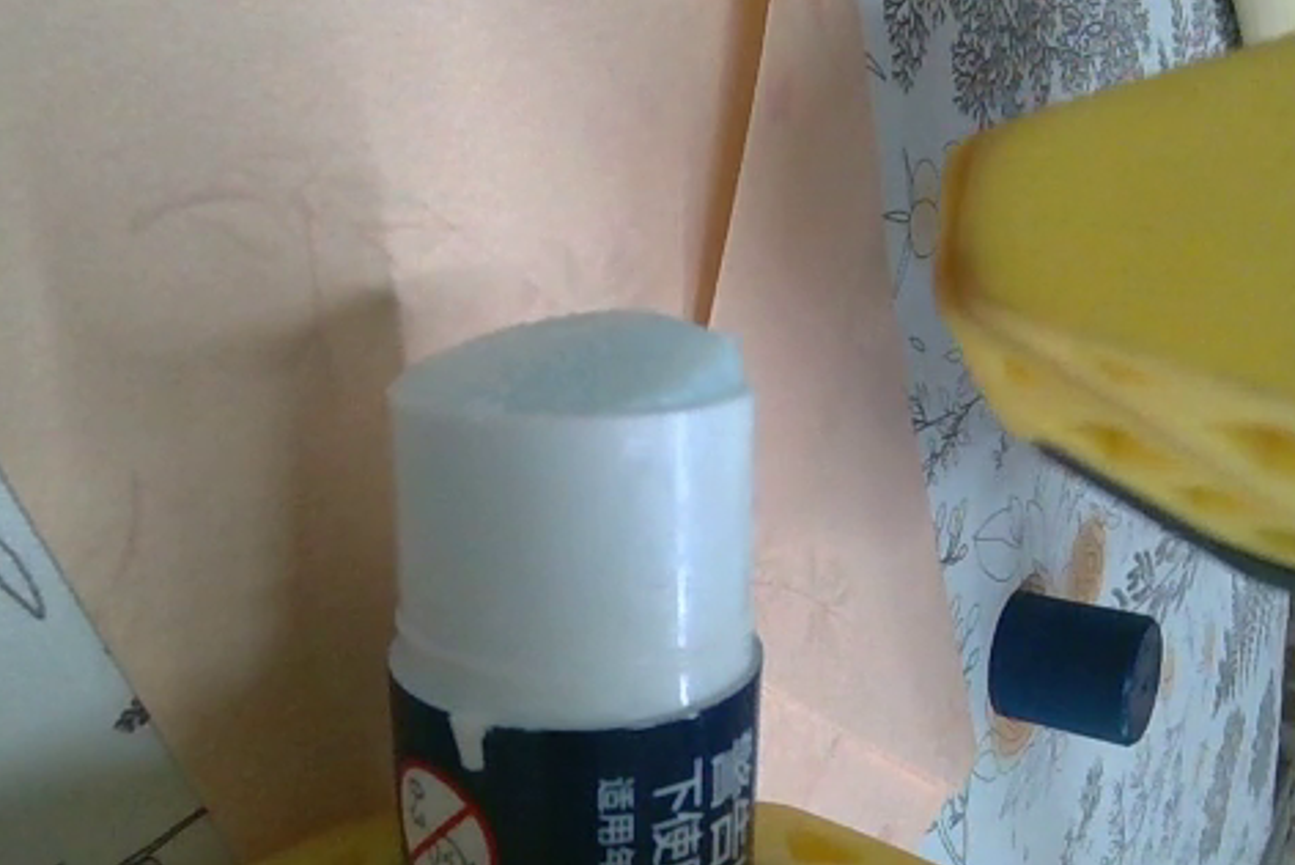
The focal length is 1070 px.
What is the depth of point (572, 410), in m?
0.06
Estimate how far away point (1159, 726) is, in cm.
32.2
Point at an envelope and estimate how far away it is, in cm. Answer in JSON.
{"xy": [201, 119], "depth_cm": 7.5}
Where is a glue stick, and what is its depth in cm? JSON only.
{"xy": [574, 665], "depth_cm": 6.0}
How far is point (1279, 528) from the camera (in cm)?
9.9
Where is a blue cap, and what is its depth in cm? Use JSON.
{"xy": [1074, 665], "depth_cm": 19.7}
